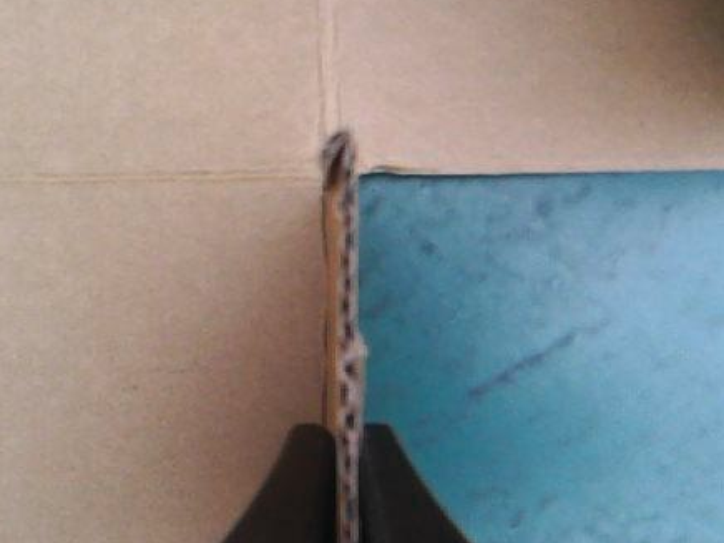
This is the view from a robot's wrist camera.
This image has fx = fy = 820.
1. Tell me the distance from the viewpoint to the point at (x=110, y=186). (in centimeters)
The distance between the camera and the point at (x=110, y=186) comes out to 17.6 centimetres.
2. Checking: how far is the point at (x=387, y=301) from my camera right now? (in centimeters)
In this image, the depth of the point at (x=387, y=301) is roughly 17.5 centimetres.
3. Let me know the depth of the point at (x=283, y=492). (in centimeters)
The point at (x=283, y=492) has a depth from the camera of 9.6 centimetres.
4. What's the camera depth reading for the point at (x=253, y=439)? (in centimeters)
The scene depth at the point at (x=253, y=439) is 17.6 centimetres.
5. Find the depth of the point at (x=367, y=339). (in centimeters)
The distance from the camera to the point at (x=367, y=339) is 17.6 centimetres.
